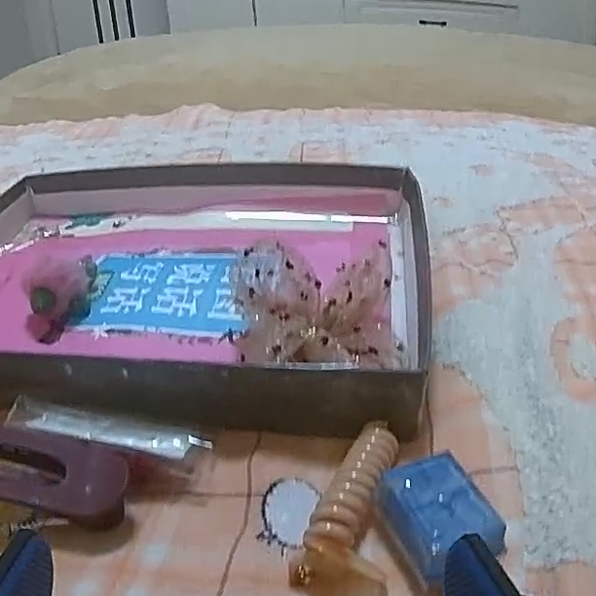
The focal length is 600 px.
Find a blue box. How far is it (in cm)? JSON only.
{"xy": [429, 504], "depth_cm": 19.0}
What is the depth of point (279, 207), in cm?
42.1
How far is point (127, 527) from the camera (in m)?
0.221
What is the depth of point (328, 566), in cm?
19.3
